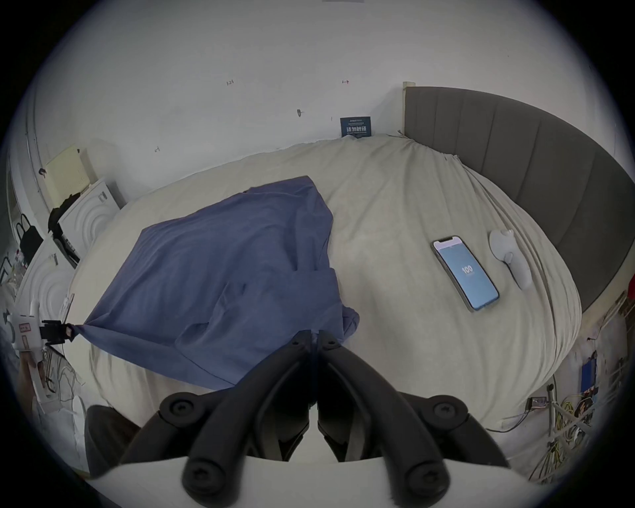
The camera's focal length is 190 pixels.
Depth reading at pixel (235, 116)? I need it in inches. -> 31
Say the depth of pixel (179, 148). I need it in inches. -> 34
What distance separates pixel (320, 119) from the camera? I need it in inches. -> 34
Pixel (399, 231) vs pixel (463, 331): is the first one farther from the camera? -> yes
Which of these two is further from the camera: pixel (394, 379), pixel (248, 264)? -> pixel (248, 264)
